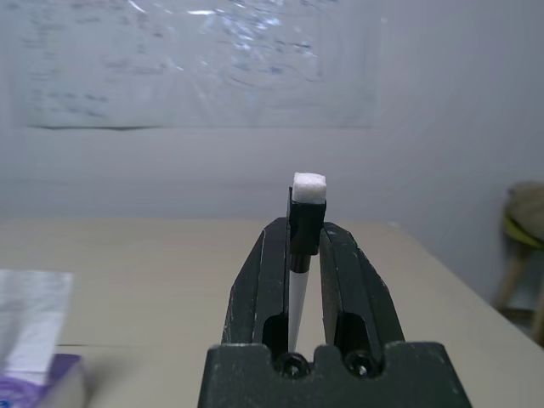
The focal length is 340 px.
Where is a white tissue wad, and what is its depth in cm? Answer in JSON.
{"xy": [35, 297], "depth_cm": 31.6}
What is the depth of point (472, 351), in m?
0.456
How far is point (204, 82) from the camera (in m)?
1.269
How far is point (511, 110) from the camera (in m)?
1.299
